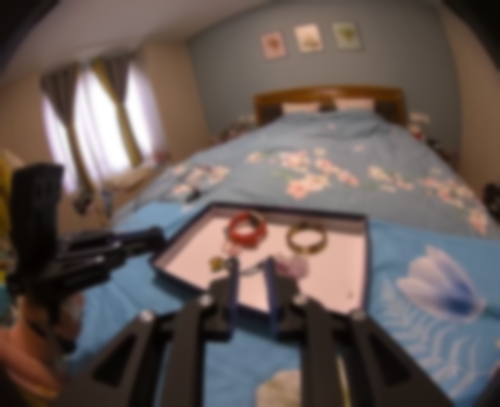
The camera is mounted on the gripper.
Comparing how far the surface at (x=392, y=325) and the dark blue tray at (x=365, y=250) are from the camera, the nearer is the surface at (x=392, y=325).
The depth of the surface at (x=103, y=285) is 27cm.
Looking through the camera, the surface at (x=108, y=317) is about 21cm away.
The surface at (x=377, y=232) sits 25cm from the camera.
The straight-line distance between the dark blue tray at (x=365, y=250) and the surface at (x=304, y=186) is 36cm.
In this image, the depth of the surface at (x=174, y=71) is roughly 201cm.
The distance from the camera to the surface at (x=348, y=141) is 103cm.
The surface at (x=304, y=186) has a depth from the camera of 55cm.
